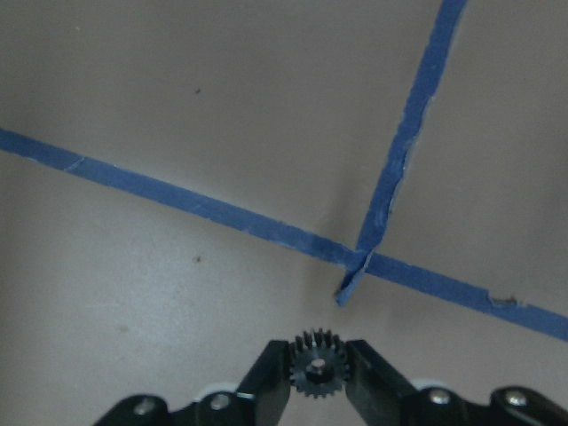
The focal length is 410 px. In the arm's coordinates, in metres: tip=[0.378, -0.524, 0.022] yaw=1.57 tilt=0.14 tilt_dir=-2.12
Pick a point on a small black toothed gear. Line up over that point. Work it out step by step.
Small black toothed gear: at (314, 366)
Where the gripper would land: (318, 340)
Offset right in the picture ≈ 0.001 m
Offset up in the picture ≈ 0.004 m
Picture right, in the arm's axes = (cos(yaw), sin(yaw)) = (cos(1.57), sin(1.57)) = (0.001, 1.000)
Picture up, in the arm's axes = (-sin(yaw), cos(yaw)) = (-1.000, 0.001)
Move = offset right × picture right + offset up × picture up = 0.001 × (0.001, 1.000) + 0.004 × (-1.000, 0.001) = (-0.004, 0.001) m
Goal = tip + move = (0.378, -0.524) + (-0.004, 0.001) = (0.374, -0.523) m
Distance to move = √((-0.004)² + 0.001²) = 0.004 m
Lined up before moving (within 0.02 m)? 0.004 < 0.02, so yes
